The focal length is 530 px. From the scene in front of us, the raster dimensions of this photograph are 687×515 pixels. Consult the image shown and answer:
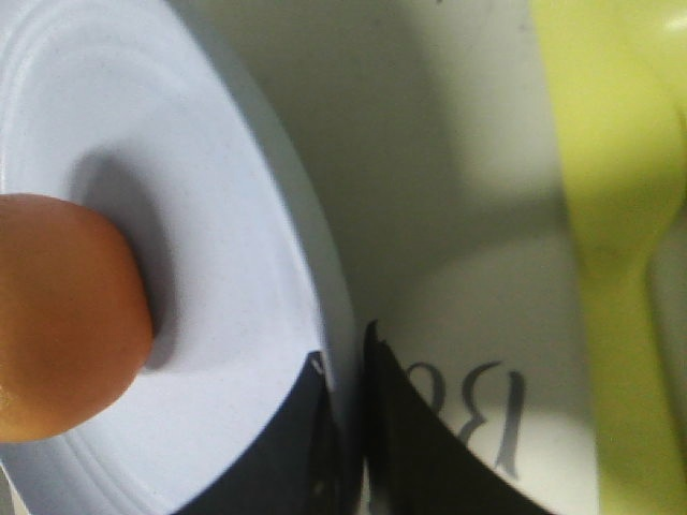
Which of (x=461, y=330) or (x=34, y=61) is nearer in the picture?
(x=461, y=330)

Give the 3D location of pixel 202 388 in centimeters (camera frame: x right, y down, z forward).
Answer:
(-4.2, 4.4, 16.1)

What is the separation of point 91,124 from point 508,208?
0.13 meters

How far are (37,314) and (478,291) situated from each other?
10.8cm

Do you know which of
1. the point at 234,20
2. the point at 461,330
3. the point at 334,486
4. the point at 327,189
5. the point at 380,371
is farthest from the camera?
the point at 234,20

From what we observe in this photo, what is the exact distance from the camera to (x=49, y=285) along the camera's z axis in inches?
5.32

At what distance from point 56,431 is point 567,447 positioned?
0.13 metres

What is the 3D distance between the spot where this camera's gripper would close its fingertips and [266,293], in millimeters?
36

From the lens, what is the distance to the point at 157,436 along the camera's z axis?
18.0 centimetres

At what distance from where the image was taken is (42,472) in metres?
0.21

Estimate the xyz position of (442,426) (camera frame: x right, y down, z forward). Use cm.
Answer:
(1.6, 2.8, 8.1)

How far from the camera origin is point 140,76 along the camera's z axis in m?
0.14

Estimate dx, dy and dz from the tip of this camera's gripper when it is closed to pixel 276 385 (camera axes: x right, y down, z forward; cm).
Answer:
(-2.0, 0.5, 2.4)

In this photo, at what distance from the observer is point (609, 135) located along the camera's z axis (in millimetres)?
101

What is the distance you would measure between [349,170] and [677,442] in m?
0.10

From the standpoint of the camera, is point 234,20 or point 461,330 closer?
point 461,330

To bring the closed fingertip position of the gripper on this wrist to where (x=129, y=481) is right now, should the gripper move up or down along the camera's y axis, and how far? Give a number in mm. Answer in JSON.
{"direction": "down", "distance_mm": 55}

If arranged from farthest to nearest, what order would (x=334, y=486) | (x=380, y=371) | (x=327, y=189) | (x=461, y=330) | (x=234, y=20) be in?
1. (x=234, y=20)
2. (x=327, y=189)
3. (x=461, y=330)
4. (x=380, y=371)
5. (x=334, y=486)

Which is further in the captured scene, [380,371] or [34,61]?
[34,61]

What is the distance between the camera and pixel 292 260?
0.13 meters

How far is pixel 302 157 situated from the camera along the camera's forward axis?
16.5 cm

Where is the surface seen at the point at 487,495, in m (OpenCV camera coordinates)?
(0.018, 0.030, 0.064)

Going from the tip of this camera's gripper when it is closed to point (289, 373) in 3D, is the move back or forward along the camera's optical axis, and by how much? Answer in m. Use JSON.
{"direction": "forward", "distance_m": 0.020}

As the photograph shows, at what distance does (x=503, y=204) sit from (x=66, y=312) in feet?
0.37

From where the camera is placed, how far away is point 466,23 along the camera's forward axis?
0.12 meters

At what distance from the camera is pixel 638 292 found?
10.1 cm

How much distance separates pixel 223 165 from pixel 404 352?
69 millimetres
